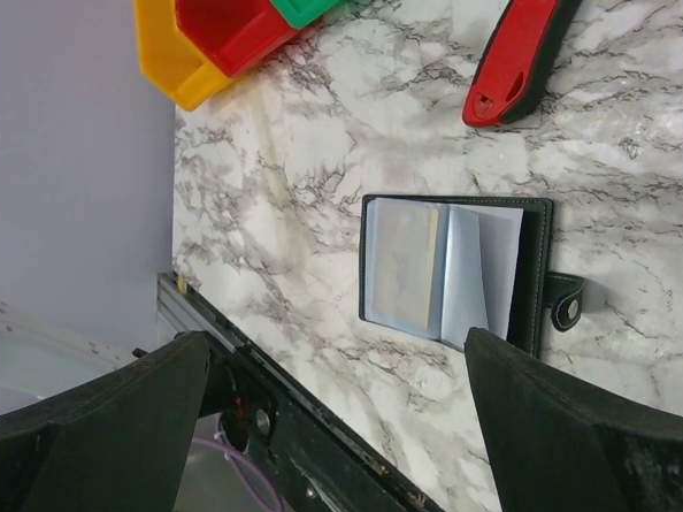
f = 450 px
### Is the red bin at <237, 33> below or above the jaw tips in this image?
above

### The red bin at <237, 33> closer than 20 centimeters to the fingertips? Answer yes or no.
no

